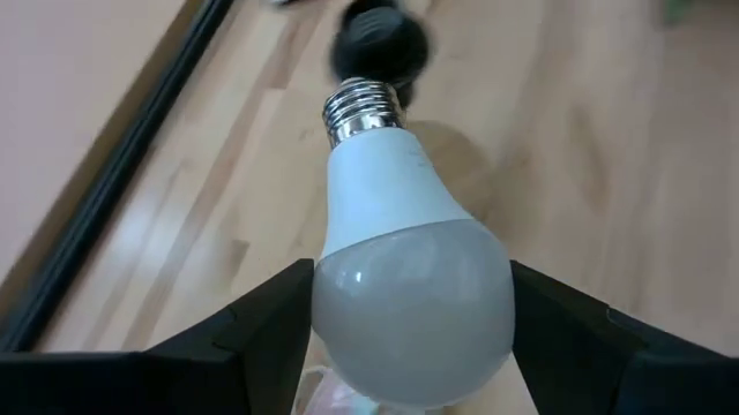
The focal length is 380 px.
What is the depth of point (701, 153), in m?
0.337
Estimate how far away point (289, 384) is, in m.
0.083
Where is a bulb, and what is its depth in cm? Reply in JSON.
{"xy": [413, 283], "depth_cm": 8.1}
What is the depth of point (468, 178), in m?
0.342
